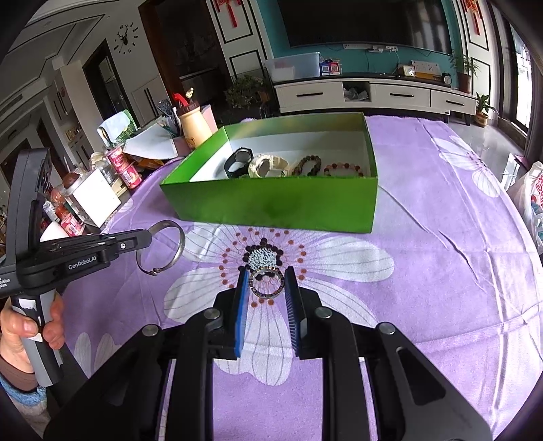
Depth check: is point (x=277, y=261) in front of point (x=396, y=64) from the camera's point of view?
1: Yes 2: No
1: Yes
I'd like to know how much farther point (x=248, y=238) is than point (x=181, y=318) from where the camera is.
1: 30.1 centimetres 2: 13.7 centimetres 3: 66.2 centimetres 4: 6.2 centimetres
4: 6.2 centimetres
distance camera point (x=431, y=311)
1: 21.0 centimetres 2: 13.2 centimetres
2: 13.2 centimetres
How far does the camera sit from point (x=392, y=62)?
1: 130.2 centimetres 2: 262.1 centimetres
1: 130.2 centimetres
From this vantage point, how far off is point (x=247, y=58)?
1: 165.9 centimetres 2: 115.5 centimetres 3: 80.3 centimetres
1: 165.9 centimetres
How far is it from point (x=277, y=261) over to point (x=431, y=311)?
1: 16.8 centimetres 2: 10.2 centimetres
1: 16.8 centimetres
